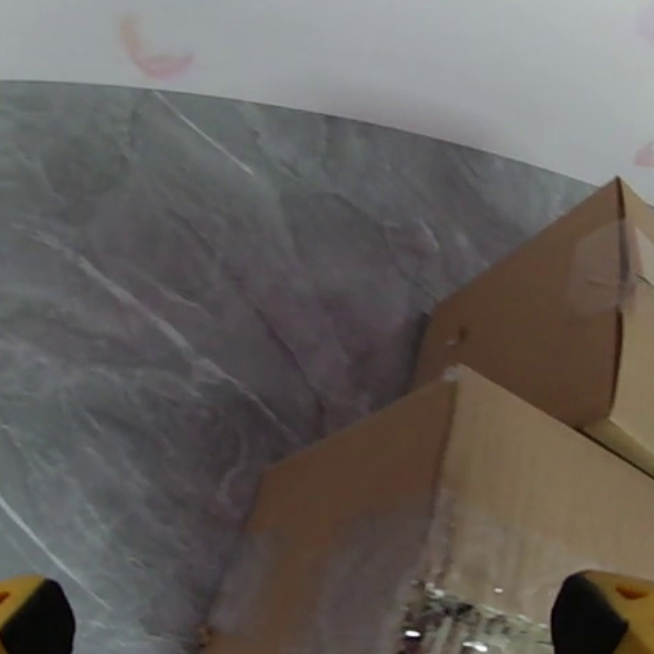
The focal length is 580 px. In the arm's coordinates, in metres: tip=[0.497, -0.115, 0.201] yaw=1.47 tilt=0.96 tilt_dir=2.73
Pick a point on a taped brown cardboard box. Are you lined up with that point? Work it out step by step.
Taped brown cardboard box: at (410, 547)
Going straight down, the gripper lands at: (160, 577)
Error right in the picture ≈ 0.039 m
Error up in the picture ≈ 0.013 m
Picture right, in the arm's axes = (cos(yaw), sin(yaw)) = (cos(1.47), sin(1.47)) = (0.101, 0.995)
Picture up, in the arm's axes = (-sin(yaw), cos(yaw)) = (-0.995, 0.101)
Move = error right × picture right + error up × picture up = 0.039 × (0.101, 0.995) + 0.013 × (-0.995, 0.101) = (-0.009, 0.040) m
Target = tip + move = (0.497, -0.115) + (-0.009, 0.040) = (0.488, -0.075) m
Length of the move = √((-0.009)² + 0.040²) = 0.041 m
Lined up (within 0.02 m)? 0.041 ≥ 0.02, so no
